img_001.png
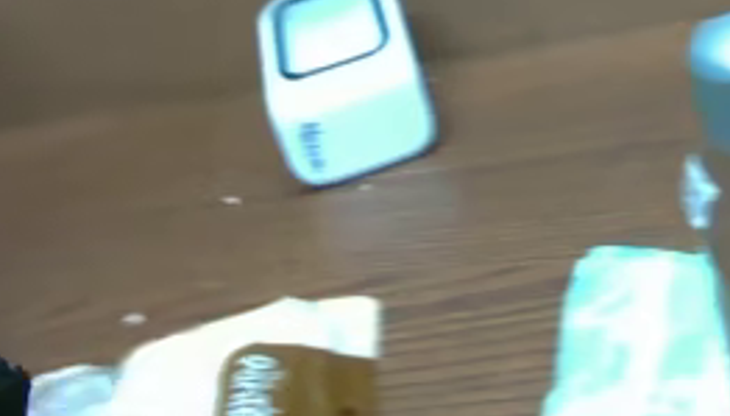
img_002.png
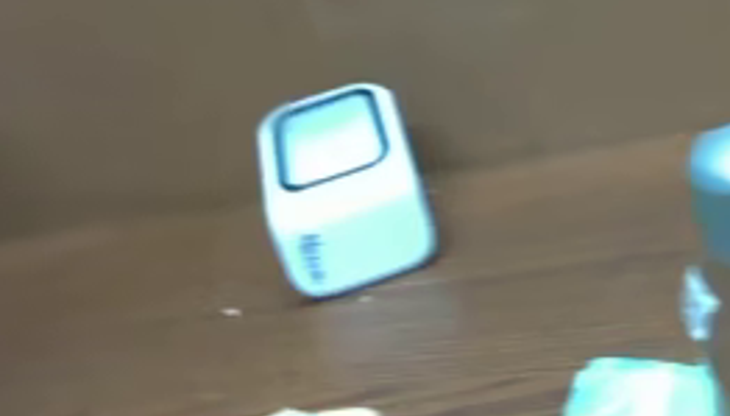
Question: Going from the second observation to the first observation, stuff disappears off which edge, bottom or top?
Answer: top

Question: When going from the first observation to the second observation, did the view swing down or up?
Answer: up

